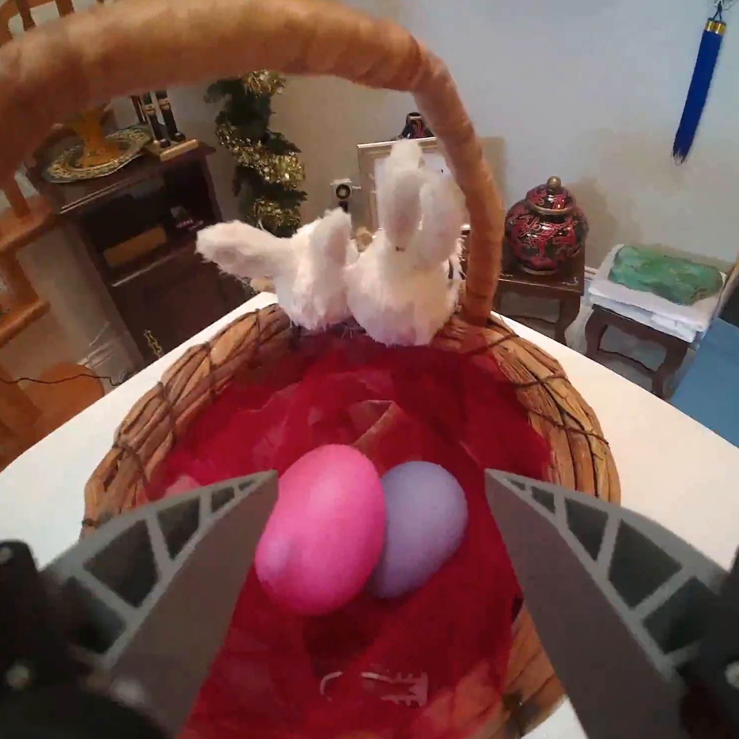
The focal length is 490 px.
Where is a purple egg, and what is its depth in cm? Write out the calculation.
Location: (418, 529)
Opposite edges: (412, 592), (429, 462)
Apparent size = √((429 − 412)² + (592 − 462)²) = 131 px
Actual size ≈ 4.6 cm
Depth = focal length × actual size ÷ apparent size = 490 × 4.6 ÷ 131 = 17.2 cm
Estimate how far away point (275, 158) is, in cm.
115.5
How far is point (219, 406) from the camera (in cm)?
25.2
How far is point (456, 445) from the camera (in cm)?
24.1
